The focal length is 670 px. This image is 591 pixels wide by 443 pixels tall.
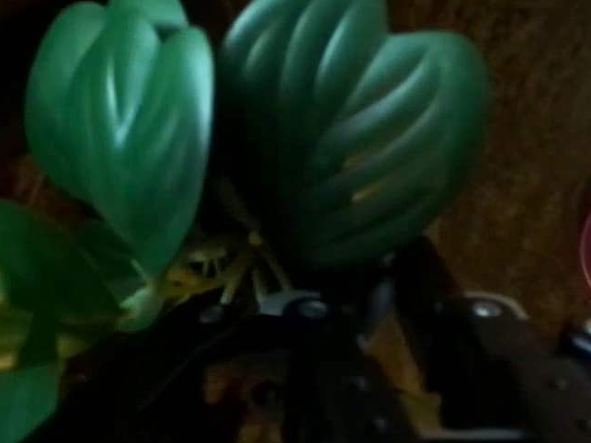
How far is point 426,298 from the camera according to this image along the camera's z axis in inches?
5.58

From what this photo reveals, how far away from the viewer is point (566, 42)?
1.518ft

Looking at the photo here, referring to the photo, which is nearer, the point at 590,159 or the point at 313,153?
the point at 313,153

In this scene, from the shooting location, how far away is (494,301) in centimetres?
13.4

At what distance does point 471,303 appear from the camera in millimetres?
132

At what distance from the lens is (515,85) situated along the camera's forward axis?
19.61 inches

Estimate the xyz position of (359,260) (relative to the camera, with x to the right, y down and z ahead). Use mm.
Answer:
(14, 8, 146)

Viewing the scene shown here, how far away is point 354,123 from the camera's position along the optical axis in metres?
0.135

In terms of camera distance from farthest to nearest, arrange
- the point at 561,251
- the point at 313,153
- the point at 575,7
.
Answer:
the point at 561,251 → the point at 575,7 → the point at 313,153

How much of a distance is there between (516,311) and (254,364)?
5.2 cm

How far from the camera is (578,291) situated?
23.01 inches

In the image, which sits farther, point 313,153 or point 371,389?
point 313,153

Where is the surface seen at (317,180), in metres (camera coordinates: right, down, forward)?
(0.004, -0.008, 0.139)

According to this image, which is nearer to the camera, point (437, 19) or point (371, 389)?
point (371, 389)

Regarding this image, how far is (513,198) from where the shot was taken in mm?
560

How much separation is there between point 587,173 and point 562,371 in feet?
1.480

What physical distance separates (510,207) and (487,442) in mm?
494

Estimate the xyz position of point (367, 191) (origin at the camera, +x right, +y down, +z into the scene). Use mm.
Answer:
(14, -6, 138)

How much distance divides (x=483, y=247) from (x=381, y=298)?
0.471 m

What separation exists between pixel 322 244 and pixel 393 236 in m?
0.015

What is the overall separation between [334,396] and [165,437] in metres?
0.025

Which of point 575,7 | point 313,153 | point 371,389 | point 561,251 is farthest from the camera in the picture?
point 561,251

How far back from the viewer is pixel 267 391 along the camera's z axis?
0.402ft
